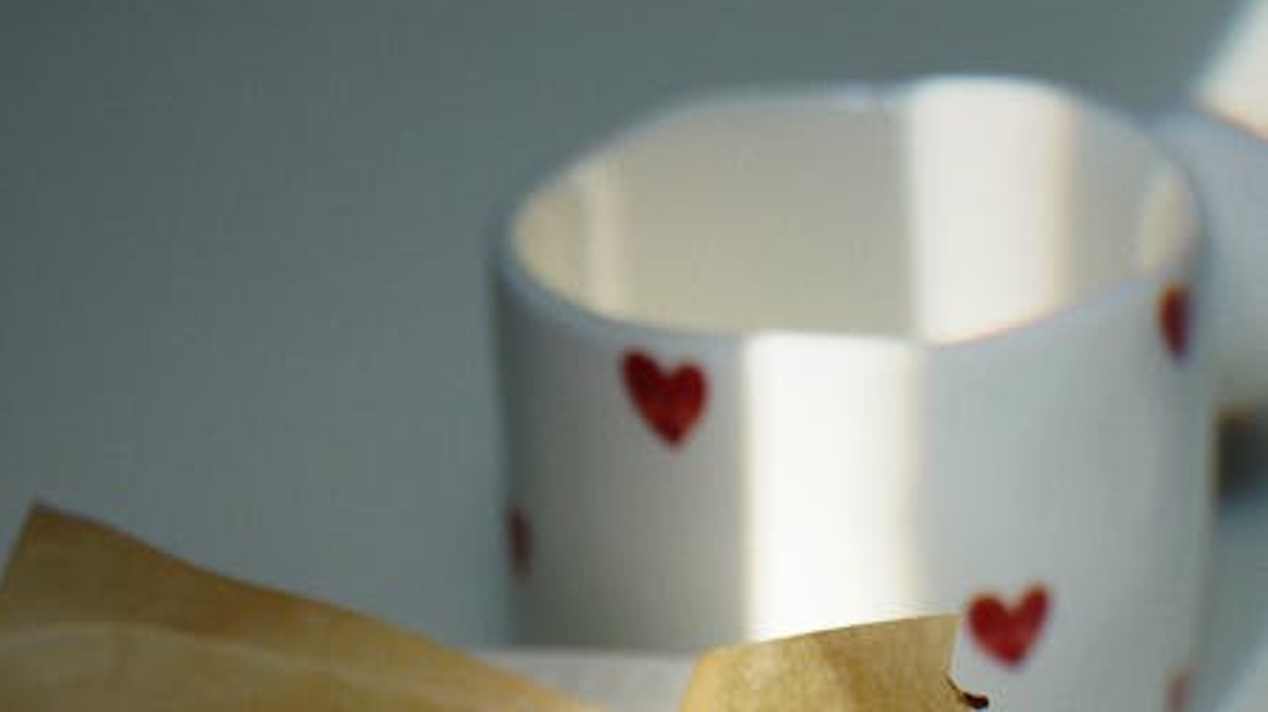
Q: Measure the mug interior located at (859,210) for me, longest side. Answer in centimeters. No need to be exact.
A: 9
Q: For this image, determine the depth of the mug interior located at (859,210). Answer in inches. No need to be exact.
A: 23
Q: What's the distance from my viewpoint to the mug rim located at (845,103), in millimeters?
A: 584
